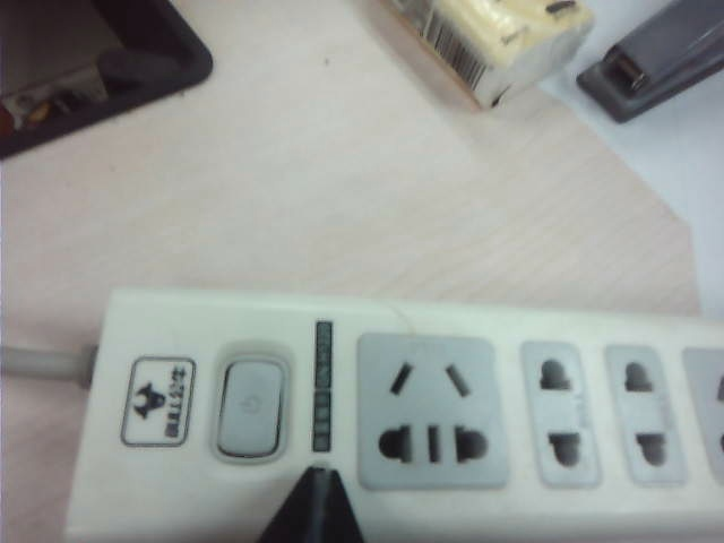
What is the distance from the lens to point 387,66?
20.7 centimetres

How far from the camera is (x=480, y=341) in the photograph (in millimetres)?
127

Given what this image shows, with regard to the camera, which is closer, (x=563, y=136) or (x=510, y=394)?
(x=510, y=394)

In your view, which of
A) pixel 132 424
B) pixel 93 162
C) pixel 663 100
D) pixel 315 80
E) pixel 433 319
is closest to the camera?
pixel 132 424

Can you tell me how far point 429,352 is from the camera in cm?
12.3

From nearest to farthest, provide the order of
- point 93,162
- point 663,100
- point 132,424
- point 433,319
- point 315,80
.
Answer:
point 132,424
point 433,319
point 93,162
point 315,80
point 663,100

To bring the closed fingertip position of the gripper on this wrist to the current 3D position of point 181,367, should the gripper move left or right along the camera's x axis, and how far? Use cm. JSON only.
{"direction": "left", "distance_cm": 3.2}

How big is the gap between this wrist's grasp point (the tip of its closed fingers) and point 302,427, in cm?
1.7

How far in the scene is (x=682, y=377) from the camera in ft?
0.442

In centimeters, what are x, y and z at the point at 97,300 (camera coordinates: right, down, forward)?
(-7.8, 0.8, 14.7)

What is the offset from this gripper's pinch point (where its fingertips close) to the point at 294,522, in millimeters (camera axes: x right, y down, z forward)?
(-3, 1, -14)

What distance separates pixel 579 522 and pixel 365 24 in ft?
0.633

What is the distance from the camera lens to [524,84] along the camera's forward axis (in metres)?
0.209

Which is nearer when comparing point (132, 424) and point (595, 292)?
point (132, 424)

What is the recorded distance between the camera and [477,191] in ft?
0.624

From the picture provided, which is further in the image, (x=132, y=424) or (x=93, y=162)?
(x=93, y=162)

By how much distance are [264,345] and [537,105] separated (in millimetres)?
160

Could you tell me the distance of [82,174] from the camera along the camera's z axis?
162 millimetres

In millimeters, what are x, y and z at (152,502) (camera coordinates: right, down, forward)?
(-43, 45, 100)

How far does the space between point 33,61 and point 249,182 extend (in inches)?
3.35

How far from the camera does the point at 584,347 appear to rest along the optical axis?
0.132 meters

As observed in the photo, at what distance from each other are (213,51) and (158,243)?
0.082 meters

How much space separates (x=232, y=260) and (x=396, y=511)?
8.9 cm

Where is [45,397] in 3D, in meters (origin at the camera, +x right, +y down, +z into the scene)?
(-0.085, 0.033, 0.134)

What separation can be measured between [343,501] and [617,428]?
0.248ft

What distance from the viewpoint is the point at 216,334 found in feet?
0.377
